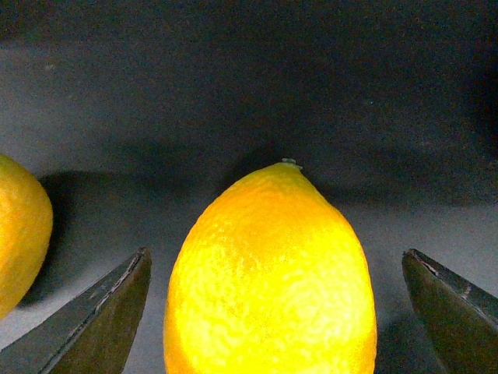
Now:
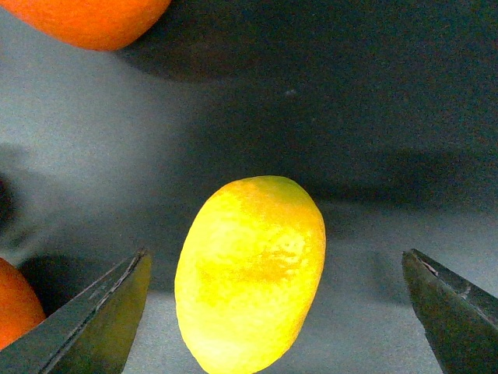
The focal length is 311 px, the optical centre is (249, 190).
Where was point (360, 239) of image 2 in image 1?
[115, 226]
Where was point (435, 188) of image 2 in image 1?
[183, 179]
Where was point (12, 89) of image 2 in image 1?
out of view
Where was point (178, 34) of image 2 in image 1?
out of view
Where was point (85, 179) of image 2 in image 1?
out of view
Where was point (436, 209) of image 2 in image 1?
[183, 198]
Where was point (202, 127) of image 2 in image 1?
out of view
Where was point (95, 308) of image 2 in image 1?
on the gripper
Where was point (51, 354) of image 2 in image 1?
on the gripper
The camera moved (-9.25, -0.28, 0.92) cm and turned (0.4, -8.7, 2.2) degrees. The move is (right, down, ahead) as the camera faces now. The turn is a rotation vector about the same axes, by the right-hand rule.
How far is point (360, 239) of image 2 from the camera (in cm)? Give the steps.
Match in image 1: (115, 226)
Lens distortion: small
Corrected for the turn = (115, 226) rotated by (-0.4, 8.7, -2.2) degrees = (169, 230)
Parallax in x = 169 - 360 = -191 px
Pixels from centre = 169 - 249 = -80 px
Depth = (focal length * move right - pixels from centre * move ahead) / parallax = (311 * (-9.25) - (-80) * 0.92) / (-191) = (-2876.75 - (-73.6)) / (-191) = -2803.15 / (-191) = 14.7 cm
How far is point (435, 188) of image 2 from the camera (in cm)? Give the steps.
Match in image 1: (183, 179)
Lens distortion: small
Corrected for the turn = (183, 179) rotated by (-0.4, 8.7, -2.2) degrees = (231, 183)
Parallax in x = 231 - 435 = -204 px
Pixels from centre = 231 - 249 = -18 px
Depth = (focal length * move right - pixels from centre * move ahead) / parallax = (311 * (-9.25) - (-18) * 0.92) / (-204) = (-2876.75 - (-16.56)) / (-204) = -2860.19 / (-204) = 14.0 cm
